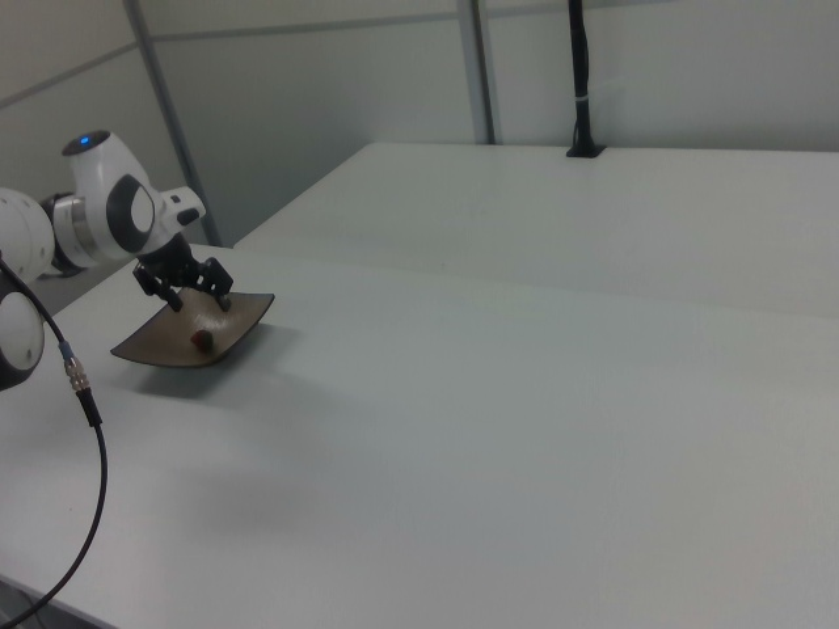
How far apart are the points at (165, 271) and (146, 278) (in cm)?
8.1
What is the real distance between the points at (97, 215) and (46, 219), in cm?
18.3
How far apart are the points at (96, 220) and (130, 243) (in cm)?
5.0
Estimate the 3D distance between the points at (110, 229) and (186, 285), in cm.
24.2
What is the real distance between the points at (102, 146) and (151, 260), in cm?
19.6
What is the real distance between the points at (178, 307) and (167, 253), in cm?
16.6
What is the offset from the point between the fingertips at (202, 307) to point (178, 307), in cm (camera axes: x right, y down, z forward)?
-4.2, 0.0, 1.0
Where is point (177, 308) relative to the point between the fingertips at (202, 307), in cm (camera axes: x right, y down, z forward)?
-4.3, 0.2, 0.6
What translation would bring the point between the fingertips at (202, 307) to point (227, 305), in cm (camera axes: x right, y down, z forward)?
4.8, -0.2, -2.9
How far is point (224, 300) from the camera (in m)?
1.280
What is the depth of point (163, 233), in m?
1.159
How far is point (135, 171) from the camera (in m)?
1.097
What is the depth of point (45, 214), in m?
0.838
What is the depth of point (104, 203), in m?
1.018
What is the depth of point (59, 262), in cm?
104.1
